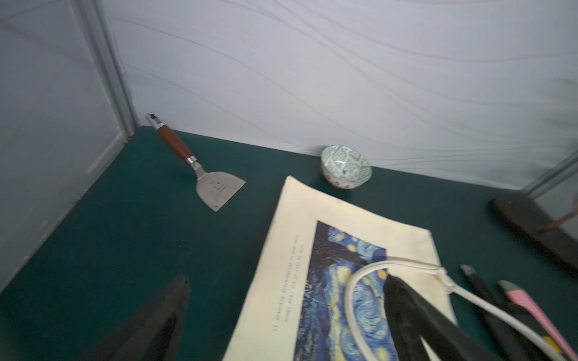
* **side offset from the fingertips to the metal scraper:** Left 14.0 centimeters
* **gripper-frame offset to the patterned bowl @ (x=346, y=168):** Right 14.6 centimeters, down 11.6 centimeters, forward 38.8 centimeters
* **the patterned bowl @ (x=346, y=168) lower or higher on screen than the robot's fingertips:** Higher
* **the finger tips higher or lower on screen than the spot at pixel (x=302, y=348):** Higher
